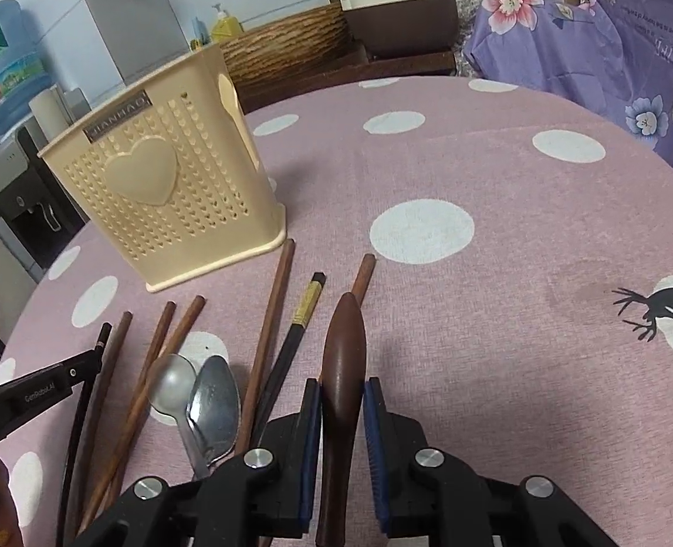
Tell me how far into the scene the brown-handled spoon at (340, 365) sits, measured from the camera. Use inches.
4.7 inches
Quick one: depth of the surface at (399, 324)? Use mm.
190 millimeters
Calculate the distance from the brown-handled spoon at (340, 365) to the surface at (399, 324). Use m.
0.077 meters
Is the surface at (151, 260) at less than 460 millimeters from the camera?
Yes
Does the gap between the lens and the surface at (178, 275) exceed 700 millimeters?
No
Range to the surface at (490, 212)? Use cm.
23.3 centimeters
